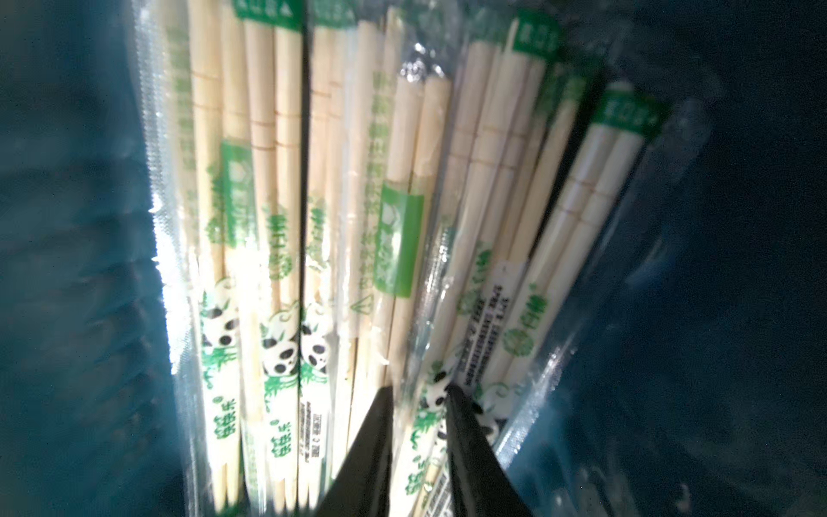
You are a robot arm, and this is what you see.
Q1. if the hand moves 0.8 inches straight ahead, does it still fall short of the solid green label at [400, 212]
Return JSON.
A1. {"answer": false}

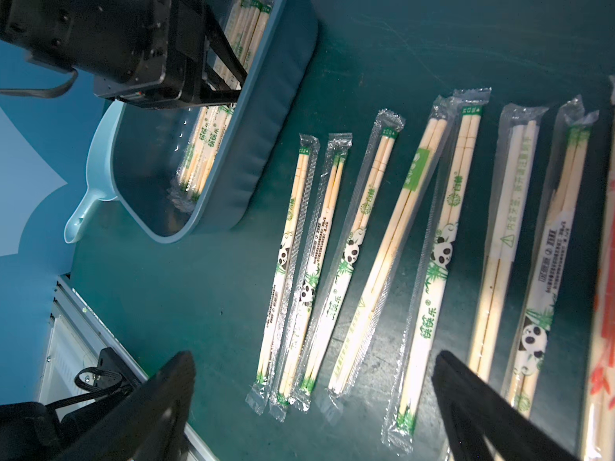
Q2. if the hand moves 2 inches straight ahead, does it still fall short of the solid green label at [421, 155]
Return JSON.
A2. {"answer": true}

